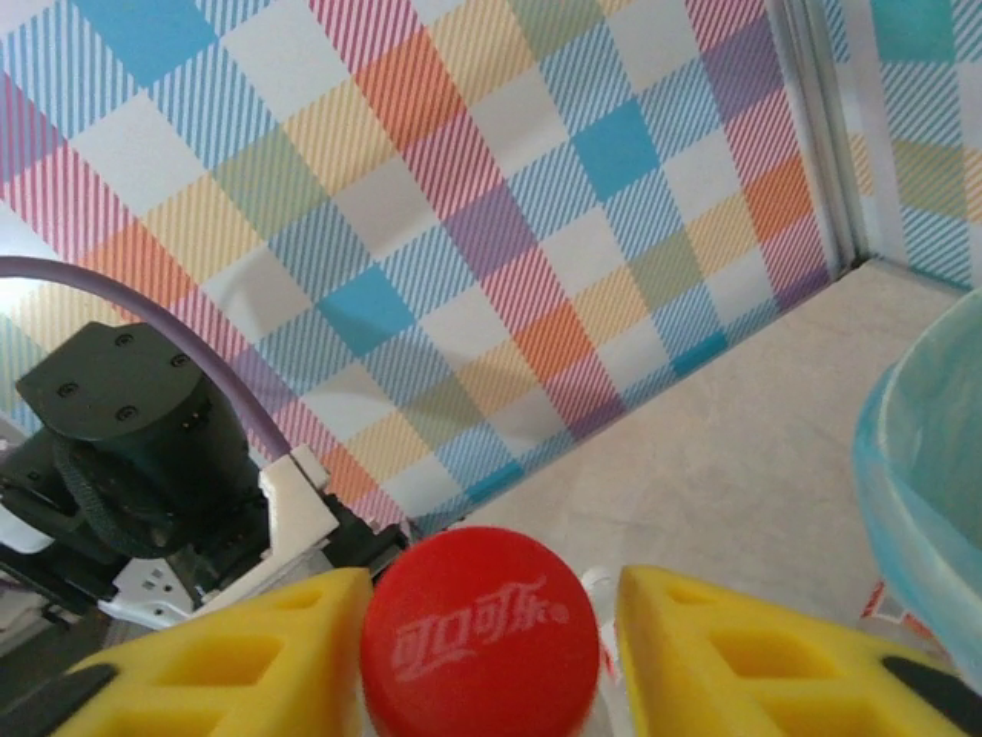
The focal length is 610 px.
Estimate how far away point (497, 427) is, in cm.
83.6
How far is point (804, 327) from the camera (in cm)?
75.9
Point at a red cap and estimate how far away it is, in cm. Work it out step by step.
Location: (482, 644)
Edges: (362, 631), (597, 631)
Size in pixels = 597 - 362 = 235 px
Physical size ≈ 2.8 cm
Distance = focal length × physical size / size in pixels = 610 × 2.8 / 235 = 7.3 cm
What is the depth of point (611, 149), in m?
0.699
